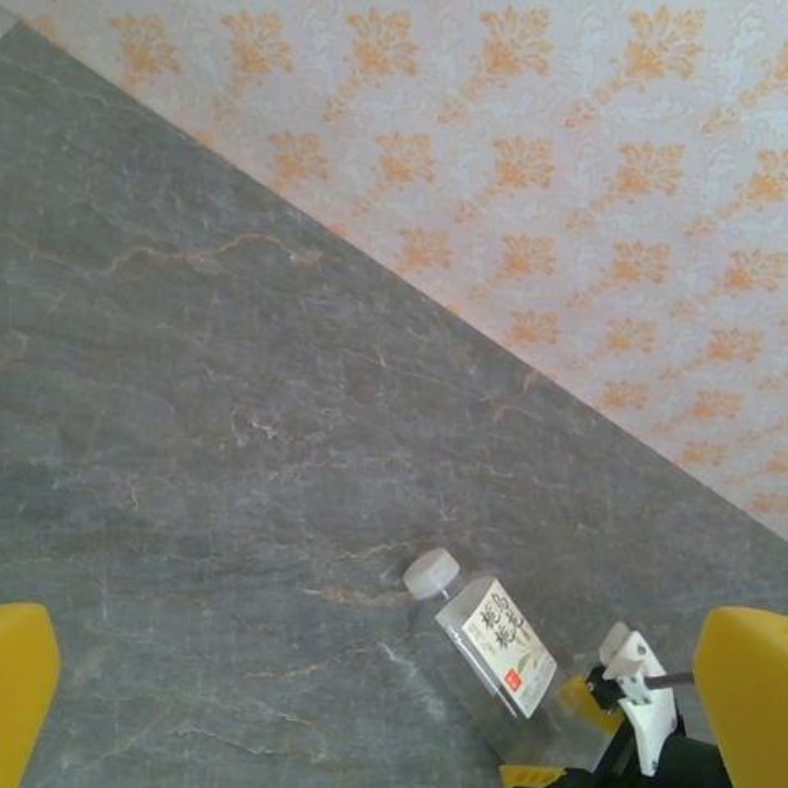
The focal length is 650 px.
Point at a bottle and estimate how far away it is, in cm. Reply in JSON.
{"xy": [503, 673], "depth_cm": 45.0}
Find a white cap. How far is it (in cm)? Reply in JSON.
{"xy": [434, 570], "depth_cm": 48.4}
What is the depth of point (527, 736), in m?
0.504
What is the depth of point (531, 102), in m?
0.472
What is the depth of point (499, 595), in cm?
47.6
